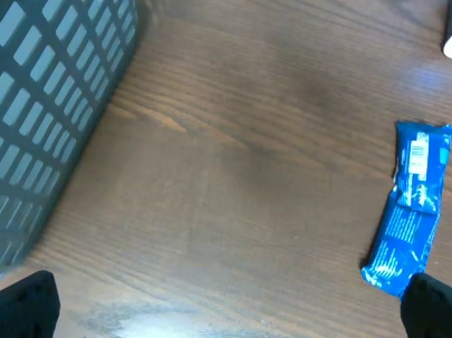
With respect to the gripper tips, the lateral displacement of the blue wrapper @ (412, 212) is 0.192 meters right.
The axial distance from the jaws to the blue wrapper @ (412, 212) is 0.245 meters.
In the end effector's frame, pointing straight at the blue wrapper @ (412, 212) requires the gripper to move down.
